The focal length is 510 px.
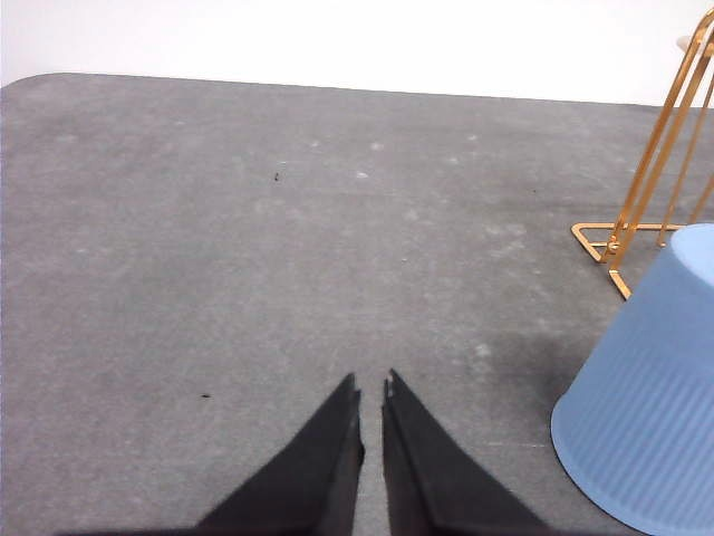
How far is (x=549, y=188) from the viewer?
48.1cm

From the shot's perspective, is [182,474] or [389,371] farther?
[389,371]

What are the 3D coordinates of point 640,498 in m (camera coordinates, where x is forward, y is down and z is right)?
(0.208, 0.094, 0.110)

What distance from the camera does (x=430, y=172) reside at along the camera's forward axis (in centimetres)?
49.3

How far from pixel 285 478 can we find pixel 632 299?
0.172 meters

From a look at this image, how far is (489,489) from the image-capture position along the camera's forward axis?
0.252 feet

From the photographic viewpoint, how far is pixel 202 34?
0.660 meters

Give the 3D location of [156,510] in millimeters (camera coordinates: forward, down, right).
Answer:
(205, 98, -86)

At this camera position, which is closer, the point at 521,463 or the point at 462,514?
the point at 462,514

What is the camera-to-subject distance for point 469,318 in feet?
1.037

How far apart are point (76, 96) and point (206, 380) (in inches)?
19.95

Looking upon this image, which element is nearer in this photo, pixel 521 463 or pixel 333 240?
pixel 521 463

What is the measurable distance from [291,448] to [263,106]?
591mm

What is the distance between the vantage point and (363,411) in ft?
0.826

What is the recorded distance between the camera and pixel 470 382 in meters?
0.273

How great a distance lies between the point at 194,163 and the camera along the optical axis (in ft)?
1.557

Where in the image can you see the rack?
(647, 179)

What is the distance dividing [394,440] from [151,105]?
60.7 cm
